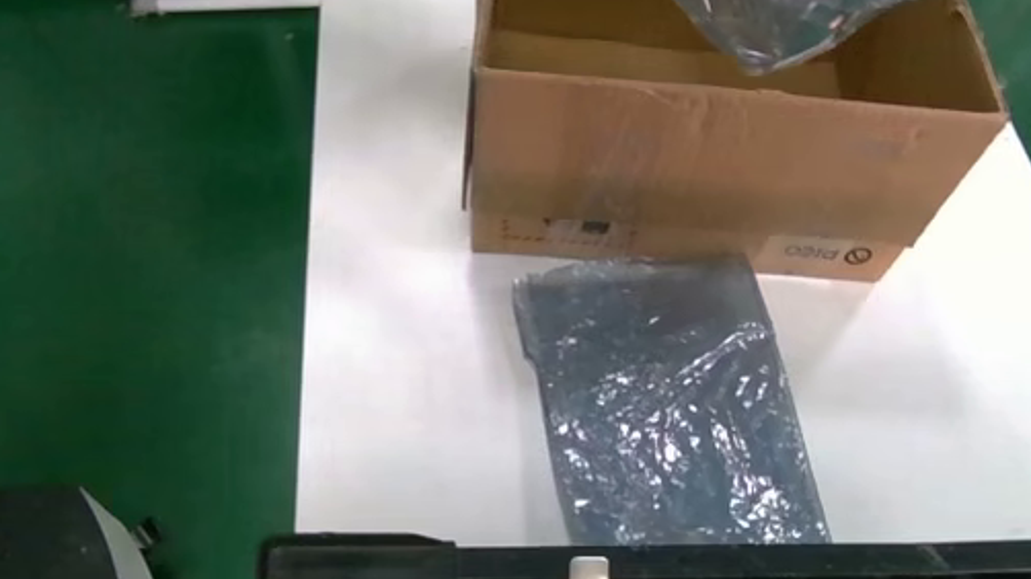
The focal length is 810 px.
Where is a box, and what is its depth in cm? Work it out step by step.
Pixel: (619, 138)
Edge pixels: (473, 85), (997, 85)
Apparent size = 997 − 473 = 524 px
Physical size ≈ 31.3 cm
Distance from the camera = focal length × physical size ÷ apparent size = 810 × 31.3 ÷ 524 = 48.4 cm
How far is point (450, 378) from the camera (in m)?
0.53
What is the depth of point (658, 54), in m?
0.70
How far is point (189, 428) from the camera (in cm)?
120.0
